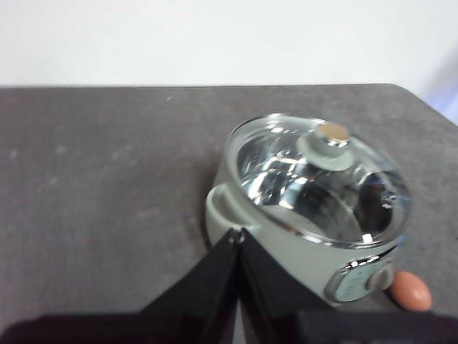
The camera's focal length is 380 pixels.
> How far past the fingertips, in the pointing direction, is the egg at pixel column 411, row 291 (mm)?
around 287 mm
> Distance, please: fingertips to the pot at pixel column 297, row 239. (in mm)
around 254 mm
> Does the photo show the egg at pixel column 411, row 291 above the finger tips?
no
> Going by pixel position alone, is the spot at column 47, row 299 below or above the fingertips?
below
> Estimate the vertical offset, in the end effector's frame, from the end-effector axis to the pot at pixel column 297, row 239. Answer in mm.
down by 130 mm
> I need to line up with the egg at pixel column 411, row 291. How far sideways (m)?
right by 0.225 m
